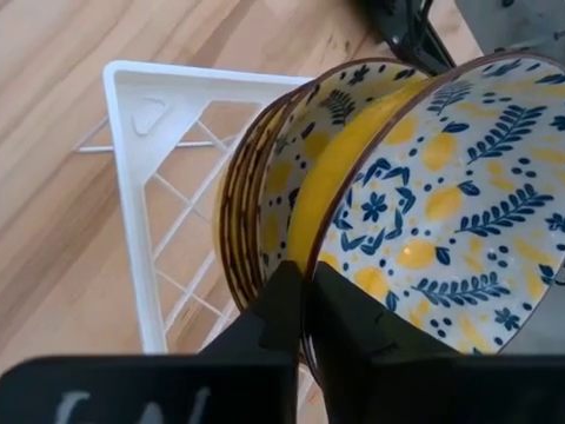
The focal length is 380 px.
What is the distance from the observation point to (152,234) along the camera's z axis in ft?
1.057

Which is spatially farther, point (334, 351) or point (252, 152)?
point (252, 152)

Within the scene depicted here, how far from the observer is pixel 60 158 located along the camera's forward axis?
0.913ft

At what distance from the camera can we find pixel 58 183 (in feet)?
0.908

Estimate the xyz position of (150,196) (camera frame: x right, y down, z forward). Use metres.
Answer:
(-0.112, -0.013, 0.318)

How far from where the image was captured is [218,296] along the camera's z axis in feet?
1.155

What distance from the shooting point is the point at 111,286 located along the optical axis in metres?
0.296

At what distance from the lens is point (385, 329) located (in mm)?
68

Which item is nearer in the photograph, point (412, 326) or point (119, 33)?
point (412, 326)

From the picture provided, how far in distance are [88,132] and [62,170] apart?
0.035m

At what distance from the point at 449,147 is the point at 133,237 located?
139 mm

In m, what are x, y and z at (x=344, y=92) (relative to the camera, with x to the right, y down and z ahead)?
(0.023, -0.044, 0.141)

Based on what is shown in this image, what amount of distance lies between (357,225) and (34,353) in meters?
0.253

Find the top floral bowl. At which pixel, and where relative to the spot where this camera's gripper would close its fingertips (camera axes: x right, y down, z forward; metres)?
(445, 189), offset (0.063, -0.030, 0.056)

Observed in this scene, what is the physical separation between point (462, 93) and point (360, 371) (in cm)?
10.9

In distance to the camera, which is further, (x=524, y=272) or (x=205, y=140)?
(x=205, y=140)

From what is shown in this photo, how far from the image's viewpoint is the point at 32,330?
0.264m

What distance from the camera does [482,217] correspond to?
0.542 ft
